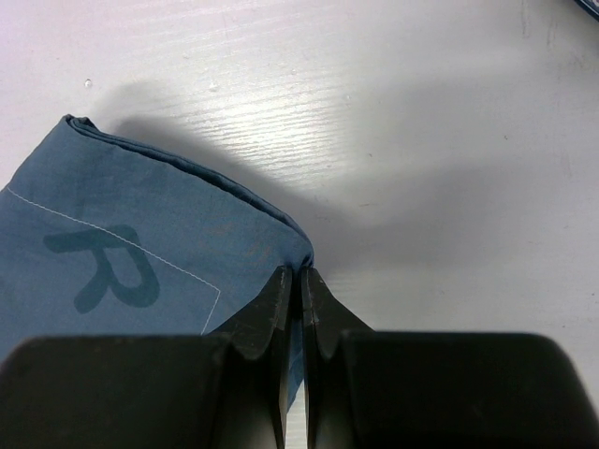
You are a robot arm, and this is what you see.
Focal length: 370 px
the point at (72, 40) → the point at (29, 180) length (inches): 2.9
the point at (153, 47) → the point at (24, 182) length (inches): 3.3
the point at (275, 50) → the point at (430, 295) length (inches): 5.4
